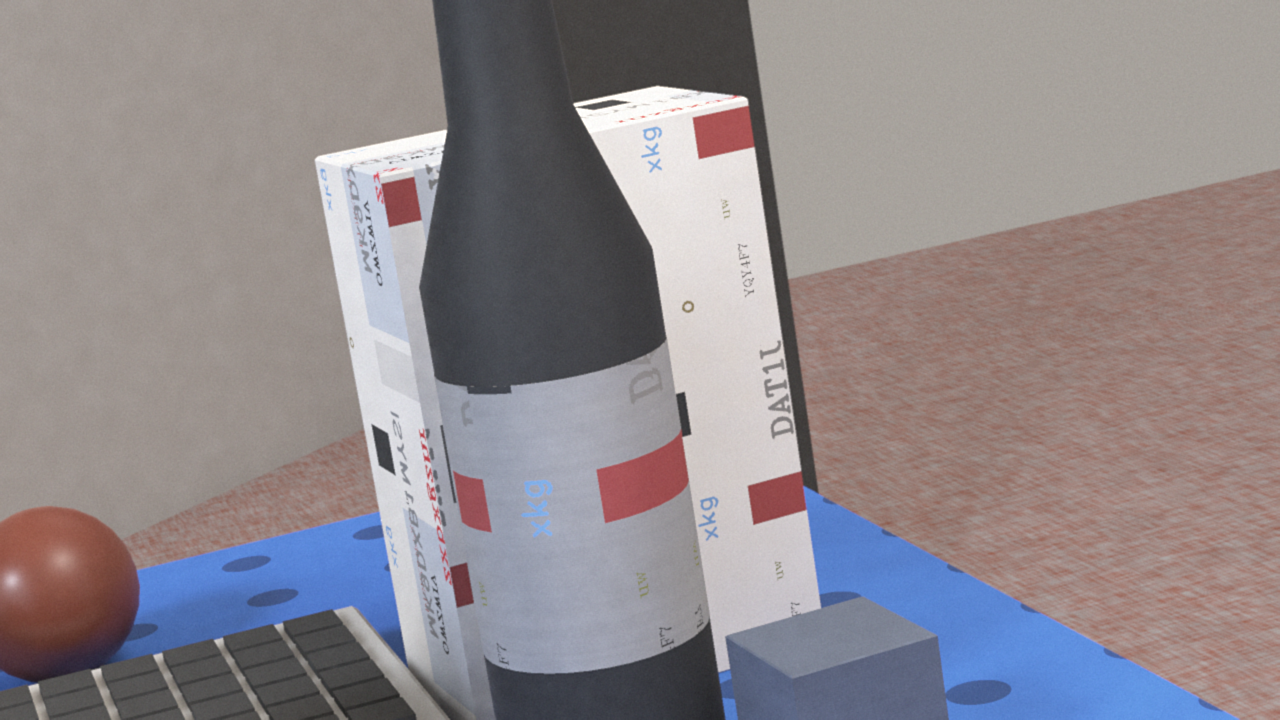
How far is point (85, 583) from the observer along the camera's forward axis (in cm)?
79.3

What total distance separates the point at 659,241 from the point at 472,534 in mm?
110

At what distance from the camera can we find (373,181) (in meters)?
0.676

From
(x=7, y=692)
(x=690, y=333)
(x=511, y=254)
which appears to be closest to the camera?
(x=511, y=254)

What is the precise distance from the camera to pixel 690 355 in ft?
2.339

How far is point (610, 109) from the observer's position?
72.7 centimetres

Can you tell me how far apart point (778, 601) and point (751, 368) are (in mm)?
70

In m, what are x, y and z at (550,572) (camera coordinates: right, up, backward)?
(-0.022, -0.053, -0.629)

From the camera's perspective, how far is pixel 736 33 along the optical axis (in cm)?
292.2

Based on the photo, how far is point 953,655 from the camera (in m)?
0.718

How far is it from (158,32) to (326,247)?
1.834 feet

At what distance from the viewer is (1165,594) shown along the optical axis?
3247mm

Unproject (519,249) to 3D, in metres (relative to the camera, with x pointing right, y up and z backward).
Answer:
(-0.029, 0.027, -0.613)

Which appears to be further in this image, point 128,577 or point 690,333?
point 128,577

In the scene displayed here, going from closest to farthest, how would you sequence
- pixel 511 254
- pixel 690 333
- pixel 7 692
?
pixel 511 254
pixel 690 333
pixel 7 692

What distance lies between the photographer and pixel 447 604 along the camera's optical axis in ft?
2.309

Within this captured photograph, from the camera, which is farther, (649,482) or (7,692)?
(7,692)

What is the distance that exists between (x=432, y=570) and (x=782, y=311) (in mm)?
2302

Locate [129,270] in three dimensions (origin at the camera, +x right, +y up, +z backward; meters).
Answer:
(-0.869, 0.152, -4.308)

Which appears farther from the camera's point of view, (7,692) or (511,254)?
(7,692)

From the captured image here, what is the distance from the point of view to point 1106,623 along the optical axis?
10.427 ft

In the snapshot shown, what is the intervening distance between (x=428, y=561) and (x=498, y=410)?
10.4 centimetres

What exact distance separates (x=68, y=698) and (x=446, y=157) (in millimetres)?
227
